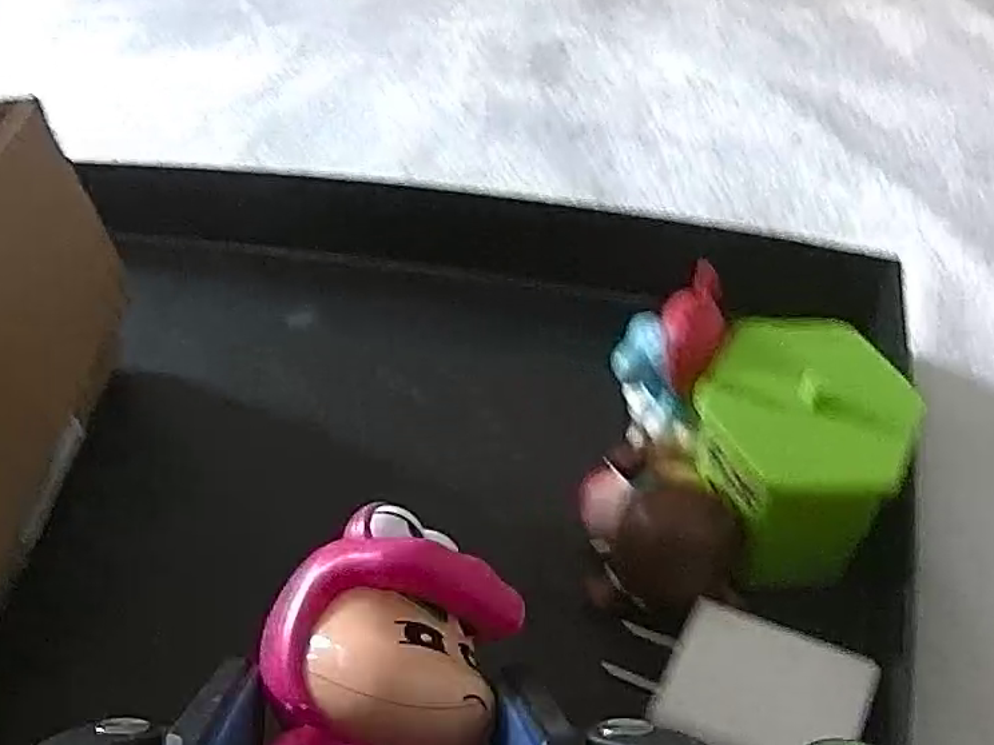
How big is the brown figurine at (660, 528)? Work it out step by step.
Real size: about 3.9 cm
Edges: (645, 615), (674, 453)
Size in the image = sqrt((674 - 645)^2 + (615 - 453)^2) = 165 px
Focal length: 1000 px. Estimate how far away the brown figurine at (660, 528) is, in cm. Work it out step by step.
Depth = focal length * real size / size in the image = 1000 * 3.9 / 165 = 23.6 cm
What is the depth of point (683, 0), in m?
0.487
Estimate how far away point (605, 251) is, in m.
0.303
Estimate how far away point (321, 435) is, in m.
0.289
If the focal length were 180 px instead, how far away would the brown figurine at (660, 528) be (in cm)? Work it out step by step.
Depth = focal length * real size / size in the image = 180 * 3.9 / 165 = 4.3 cm
